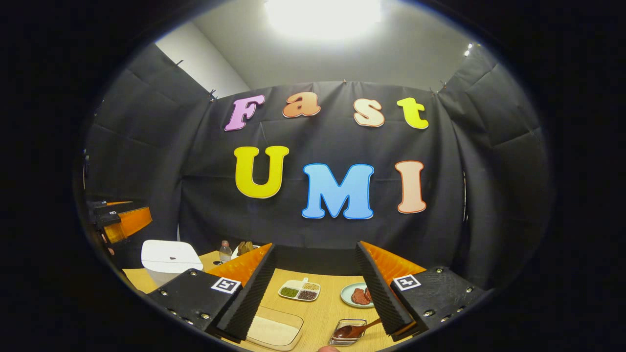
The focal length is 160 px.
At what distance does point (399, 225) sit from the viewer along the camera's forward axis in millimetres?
680

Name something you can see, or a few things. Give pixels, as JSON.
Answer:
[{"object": "small metal holder", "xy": [348, 337]}, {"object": "rice cooker", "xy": [168, 256]}]

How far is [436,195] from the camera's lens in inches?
26.70

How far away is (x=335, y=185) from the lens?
78.5 centimetres

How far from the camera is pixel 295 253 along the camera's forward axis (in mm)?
723

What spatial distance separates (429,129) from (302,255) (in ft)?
3.811

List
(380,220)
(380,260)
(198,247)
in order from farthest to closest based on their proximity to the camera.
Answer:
(198,247), (380,220), (380,260)

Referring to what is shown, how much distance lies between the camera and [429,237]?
2.047 feet

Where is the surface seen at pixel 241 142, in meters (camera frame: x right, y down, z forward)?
(-0.476, -0.271, 0.942)

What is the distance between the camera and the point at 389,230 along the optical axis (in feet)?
2.245

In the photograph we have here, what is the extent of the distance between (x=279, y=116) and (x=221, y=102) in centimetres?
72.5

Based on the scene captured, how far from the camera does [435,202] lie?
669 mm

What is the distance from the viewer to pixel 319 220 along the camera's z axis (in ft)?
2.484

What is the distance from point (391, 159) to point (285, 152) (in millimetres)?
583

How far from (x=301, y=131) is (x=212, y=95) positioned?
54.71 inches

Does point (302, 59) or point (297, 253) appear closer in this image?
point (297, 253)

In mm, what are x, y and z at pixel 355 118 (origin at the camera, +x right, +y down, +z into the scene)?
(249, -412, 870)

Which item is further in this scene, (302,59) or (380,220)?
(302,59)
